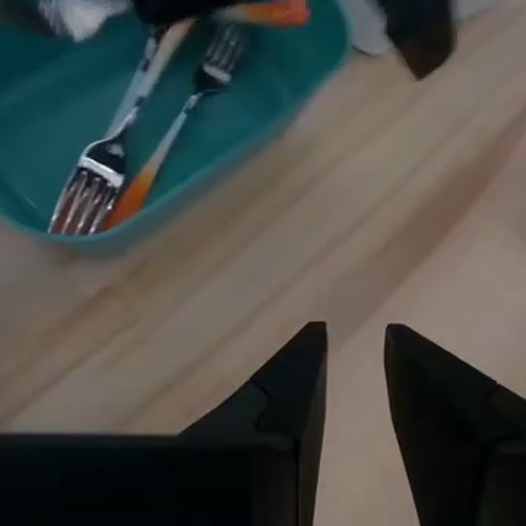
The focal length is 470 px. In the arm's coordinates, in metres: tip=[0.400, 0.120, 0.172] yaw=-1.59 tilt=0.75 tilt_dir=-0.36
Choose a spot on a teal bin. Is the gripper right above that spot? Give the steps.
Teal bin: at (6, 94)
Spot straight below the gripper: (247, 405)
Gap right in the picture ≈ -0.149 m
Gap up in the picture ≈ 0.167 m
Picture right, in the arm's axes = (cos(yaw), sin(yaw)) = (cos(-1.59), sin(-1.59)) = (-0.019, -1.000)
Picture up, in the arm's axes = (-sin(yaw), cos(yaw)) = (1.000, -0.019)
Move = gap right × picture right + gap up × picture up = -0.149 × (-0.019, -1.000) + 0.167 × (1.000, -0.019) = (0.170, 0.146) m
New position = tip + move = (0.400, 0.120) + (0.170, 0.146) = (0.570, 0.266) m
Distance to move = √(0.170² + 0.146²) = 0.224 m
Lined up (within 0.02 m)? 0.224 ≥ 0.02, so no
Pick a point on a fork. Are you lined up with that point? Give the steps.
Fork: at (227, 46)
Spot straight below the gripper: (247, 405)
Gap right in the picture ≈ -0.028 m
Gap up in the picture ≈ 0.226 m
Picture right, in the arm's axes = (cos(yaw), sin(yaw)) = (cos(-1.59), sin(-1.59)) = (-0.019, -1.000)
Picture up, in the arm's axes = (-sin(yaw), cos(yaw)) = (1.000, -0.019)
Move = gap right × picture right + gap up × picture up = -0.028 × (-0.019, -1.000) + 0.226 × (1.000, -0.019) = (0.227, 0.024) m
New position = tip + move = (0.400, 0.120) + (0.227, 0.024) = (0.627, 0.144) m
Distance to move = √(0.227² + 0.024²) = 0.228 m
Lined up (within 0.02 m)? 0.228 ≥ 0.02, so no
